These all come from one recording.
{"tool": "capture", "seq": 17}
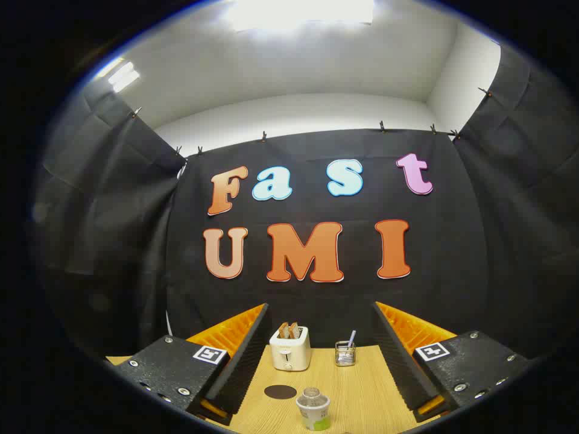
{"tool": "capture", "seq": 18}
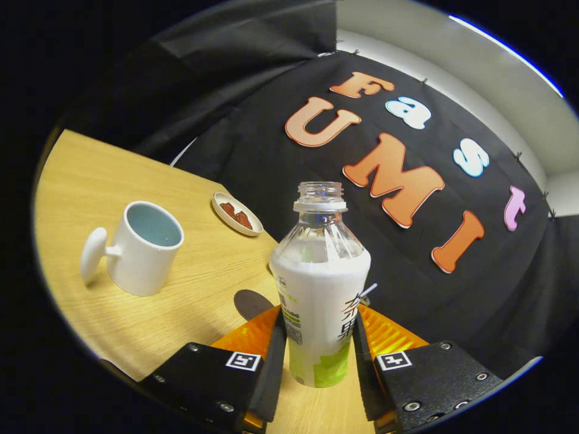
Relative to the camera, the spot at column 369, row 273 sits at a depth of 62 centimeters.
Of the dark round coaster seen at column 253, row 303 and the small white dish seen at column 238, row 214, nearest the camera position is the dark round coaster.
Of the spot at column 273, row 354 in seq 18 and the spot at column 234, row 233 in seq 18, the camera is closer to the spot at column 273, row 354 in seq 18.
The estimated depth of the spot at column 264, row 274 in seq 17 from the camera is 84 centimeters.
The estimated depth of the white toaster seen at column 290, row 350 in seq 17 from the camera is 47 centimeters.
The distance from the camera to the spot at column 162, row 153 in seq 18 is 79 centimeters.
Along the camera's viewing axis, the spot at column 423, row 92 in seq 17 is 161 centimeters out.
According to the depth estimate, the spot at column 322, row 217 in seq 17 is 88 centimeters from the camera.
